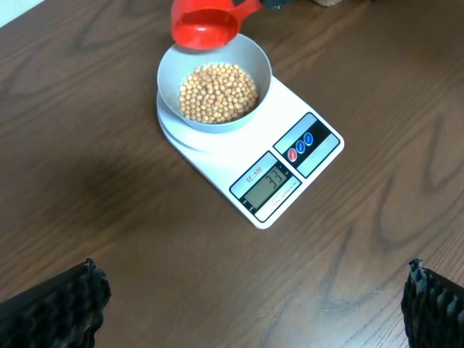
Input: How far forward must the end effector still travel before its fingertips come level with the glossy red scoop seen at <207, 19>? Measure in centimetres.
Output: Roughly 25.4 centimetres ahead of the tips.
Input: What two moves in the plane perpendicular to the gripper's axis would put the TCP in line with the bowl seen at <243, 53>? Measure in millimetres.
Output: Aligning the claw with the bowl seen at <243, 53> in the tool frame takes 17 millimetres to the left and 38 millimetres up.
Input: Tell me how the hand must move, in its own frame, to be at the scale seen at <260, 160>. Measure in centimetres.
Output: In the end effector's frame, the offset from the fingertips to the scale seen at <260, 160> is 0.3 centimetres to the right, 7.6 centimetres down and 26.5 centimetres forward.
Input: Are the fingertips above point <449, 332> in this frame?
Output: Yes.
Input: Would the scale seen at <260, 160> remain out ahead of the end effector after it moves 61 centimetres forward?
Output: No
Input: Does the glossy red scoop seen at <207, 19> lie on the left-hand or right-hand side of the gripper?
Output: Left.
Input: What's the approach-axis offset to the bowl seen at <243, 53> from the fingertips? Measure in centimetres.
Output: Something like 31.2 centimetres.
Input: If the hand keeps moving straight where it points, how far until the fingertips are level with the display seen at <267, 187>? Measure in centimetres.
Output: 24.6 centimetres in the pointing direction.
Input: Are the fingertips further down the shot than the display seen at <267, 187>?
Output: Yes.
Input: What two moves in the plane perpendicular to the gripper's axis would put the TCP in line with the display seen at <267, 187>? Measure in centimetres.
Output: Shift 1.1 centimetres to the right and 10.0 centimetres down.
